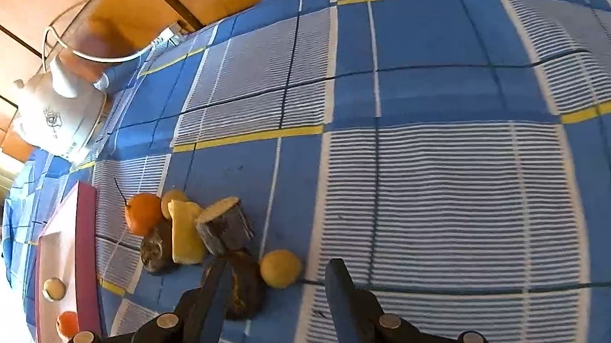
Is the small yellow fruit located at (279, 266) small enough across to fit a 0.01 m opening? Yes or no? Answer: no
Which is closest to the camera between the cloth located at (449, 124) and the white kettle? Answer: the cloth
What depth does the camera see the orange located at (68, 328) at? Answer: 0.231 m
